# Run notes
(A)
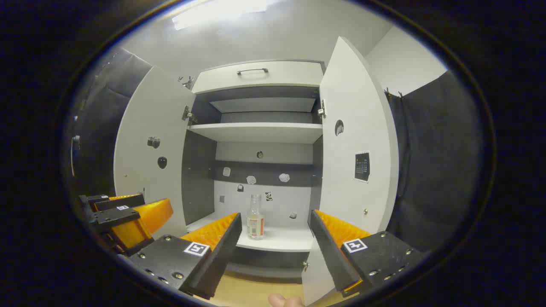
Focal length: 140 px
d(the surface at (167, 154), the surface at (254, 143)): 0.382 m
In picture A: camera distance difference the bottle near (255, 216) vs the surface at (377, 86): 0.270 m
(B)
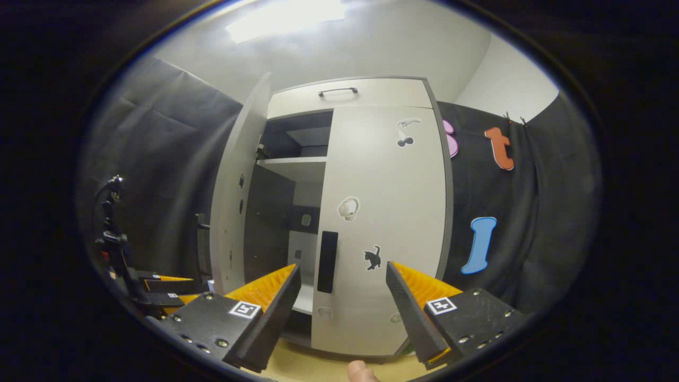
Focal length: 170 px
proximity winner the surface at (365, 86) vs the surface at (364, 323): the surface at (364, 323)
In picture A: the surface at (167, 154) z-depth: 0.296 m
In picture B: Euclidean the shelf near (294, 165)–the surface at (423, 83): 0.427 m
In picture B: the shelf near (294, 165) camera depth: 0.413 m
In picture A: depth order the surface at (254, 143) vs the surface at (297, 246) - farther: the surface at (254, 143)
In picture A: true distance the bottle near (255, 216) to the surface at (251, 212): 0.020 m
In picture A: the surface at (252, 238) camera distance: 0.359 m
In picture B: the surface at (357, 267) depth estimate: 0.280 m
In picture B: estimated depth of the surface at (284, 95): 0.411 m
